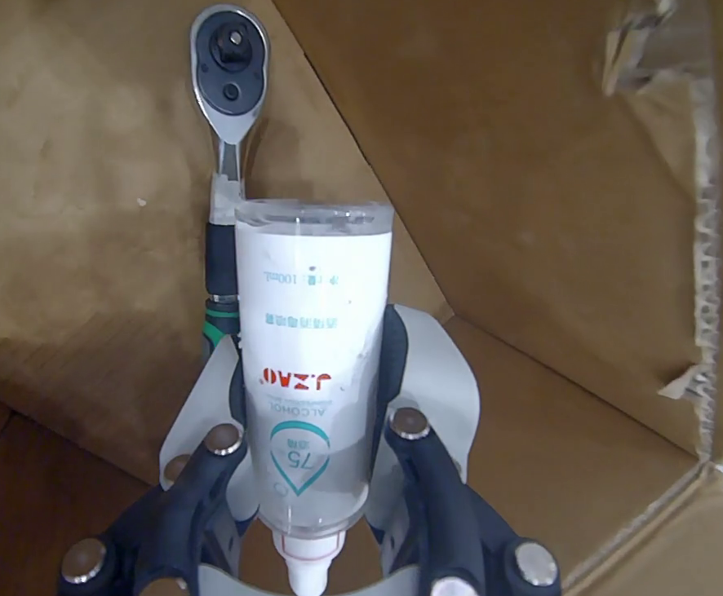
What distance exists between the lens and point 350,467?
100mm

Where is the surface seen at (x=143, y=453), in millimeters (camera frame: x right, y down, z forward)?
(-129, 93, 215)

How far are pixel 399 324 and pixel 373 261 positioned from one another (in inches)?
0.93

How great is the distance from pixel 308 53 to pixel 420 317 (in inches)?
5.43

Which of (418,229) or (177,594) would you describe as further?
(418,229)

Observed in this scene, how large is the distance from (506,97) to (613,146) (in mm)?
30

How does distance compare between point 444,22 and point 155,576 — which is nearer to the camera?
point 155,576

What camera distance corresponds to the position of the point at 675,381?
0.131m

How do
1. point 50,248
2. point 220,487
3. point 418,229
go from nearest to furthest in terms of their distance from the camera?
point 220,487 < point 50,248 < point 418,229

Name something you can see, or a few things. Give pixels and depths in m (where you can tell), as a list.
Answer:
- clear bottle [312, 315]
- ratchet wrench [228, 72]: 0.151 m
- box floor [19, 135]: 0.142 m

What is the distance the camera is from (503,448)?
19.9 centimetres

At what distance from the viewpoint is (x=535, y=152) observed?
0.377 feet

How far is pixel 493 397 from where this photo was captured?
220 mm

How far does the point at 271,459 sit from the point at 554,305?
4.97 inches

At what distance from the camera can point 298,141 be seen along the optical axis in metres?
0.192

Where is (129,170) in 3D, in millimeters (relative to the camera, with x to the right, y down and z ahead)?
(-102, -55, 164)

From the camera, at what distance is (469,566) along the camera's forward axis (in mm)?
62

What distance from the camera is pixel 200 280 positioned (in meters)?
0.195
